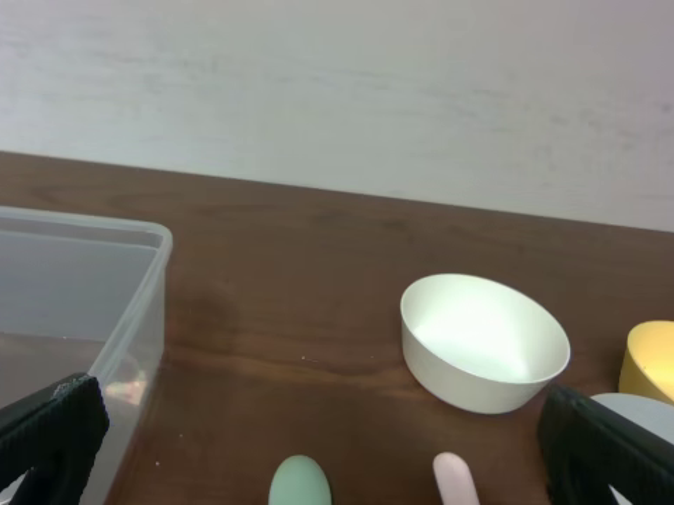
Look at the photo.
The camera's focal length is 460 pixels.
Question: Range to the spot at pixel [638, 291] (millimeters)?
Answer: 492 millimeters

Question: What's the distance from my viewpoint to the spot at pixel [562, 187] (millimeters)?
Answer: 601 millimeters

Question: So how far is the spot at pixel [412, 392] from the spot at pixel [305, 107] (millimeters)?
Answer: 366 millimeters

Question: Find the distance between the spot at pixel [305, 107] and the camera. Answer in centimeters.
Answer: 55.1 centimeters

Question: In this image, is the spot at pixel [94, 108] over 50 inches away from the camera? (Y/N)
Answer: N

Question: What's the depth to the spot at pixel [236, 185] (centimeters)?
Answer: 58.2 centimeters

